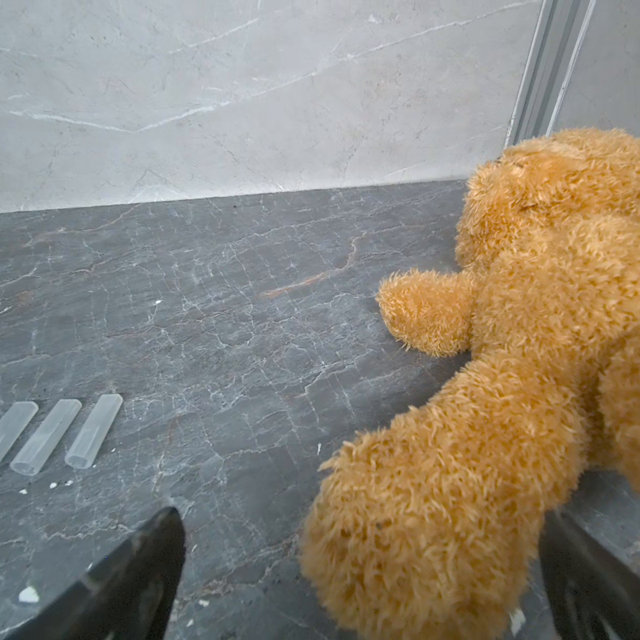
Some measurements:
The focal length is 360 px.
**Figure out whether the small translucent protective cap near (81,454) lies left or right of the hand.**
left

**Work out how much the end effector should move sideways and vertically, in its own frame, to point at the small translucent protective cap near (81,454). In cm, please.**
15 to the left, 5 down

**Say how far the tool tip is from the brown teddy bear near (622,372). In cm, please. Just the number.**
11

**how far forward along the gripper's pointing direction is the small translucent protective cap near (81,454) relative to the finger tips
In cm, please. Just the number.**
7

